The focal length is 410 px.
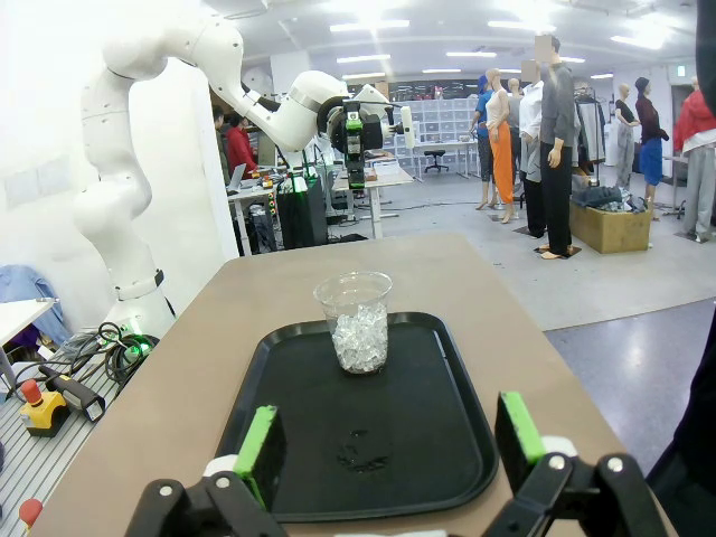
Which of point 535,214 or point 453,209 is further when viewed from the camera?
point 453,209

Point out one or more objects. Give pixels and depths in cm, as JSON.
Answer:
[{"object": "iced cup", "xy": [358, 322], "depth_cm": 42.7}]

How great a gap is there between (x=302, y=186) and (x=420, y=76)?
3403mm

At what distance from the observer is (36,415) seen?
56.0 cm

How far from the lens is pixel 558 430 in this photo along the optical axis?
324 mm

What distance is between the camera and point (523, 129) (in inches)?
129.76

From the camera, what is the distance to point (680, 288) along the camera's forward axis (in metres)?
2.195

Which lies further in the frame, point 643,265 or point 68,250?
point 643,265

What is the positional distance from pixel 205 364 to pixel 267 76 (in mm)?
5597

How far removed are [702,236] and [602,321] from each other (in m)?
2.151

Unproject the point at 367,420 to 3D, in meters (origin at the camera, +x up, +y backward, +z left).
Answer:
(-0.137, -0.387, -0.017)

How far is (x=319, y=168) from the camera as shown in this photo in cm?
364.9

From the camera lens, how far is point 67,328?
6.958ft

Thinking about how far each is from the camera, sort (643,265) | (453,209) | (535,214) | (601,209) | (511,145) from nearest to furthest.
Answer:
1. (643,265)
2. (601,209)
3. (535,214)
4. (511,145)
5. (453,209)

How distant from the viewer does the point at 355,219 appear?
14.502 ft

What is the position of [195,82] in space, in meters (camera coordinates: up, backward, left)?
(0.936, -1.666, 0.729)

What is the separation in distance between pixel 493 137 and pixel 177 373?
13.789ft

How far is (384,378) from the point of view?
1.467 feet
